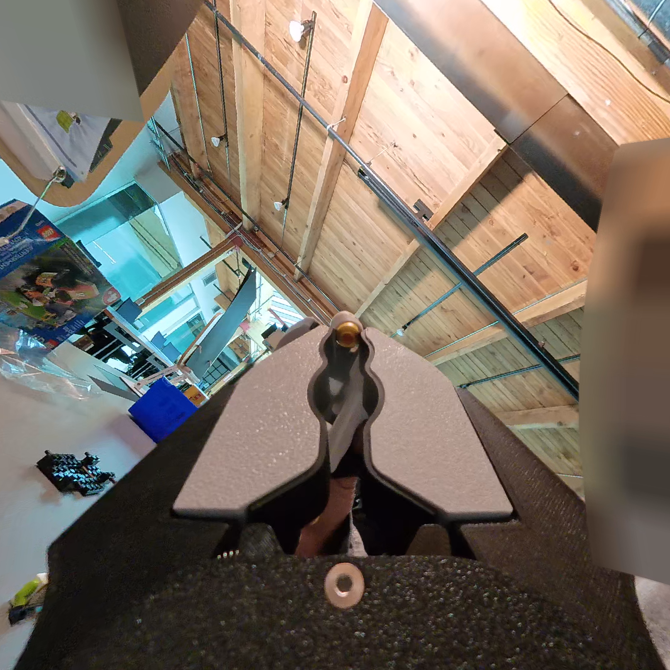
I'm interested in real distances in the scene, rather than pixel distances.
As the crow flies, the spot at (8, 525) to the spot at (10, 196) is 6.47 metres.
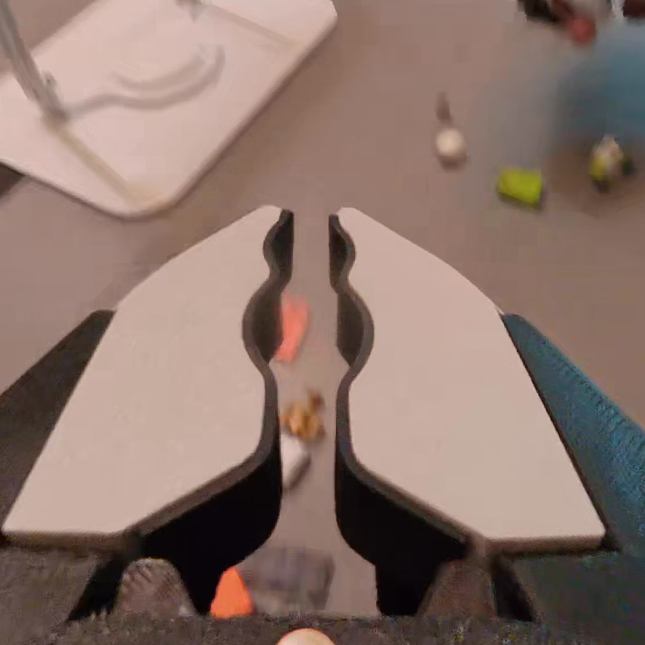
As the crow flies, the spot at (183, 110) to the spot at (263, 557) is 0.26 metres.
